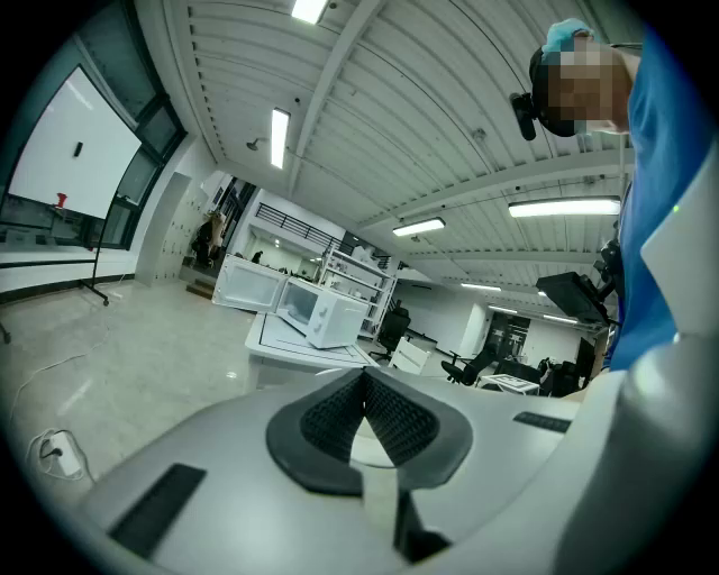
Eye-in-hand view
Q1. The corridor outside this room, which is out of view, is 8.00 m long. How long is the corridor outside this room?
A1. 8.00 m

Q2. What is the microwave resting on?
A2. A white table

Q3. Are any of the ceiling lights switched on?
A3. Yes, several are lit

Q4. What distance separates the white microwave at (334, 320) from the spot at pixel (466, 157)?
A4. About 2.19 m

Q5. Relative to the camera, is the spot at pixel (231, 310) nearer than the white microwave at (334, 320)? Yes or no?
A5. No

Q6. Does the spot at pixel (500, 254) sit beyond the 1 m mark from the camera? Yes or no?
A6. Yes

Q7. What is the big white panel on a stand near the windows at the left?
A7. It looks like a whiteboard on a rolling stand.

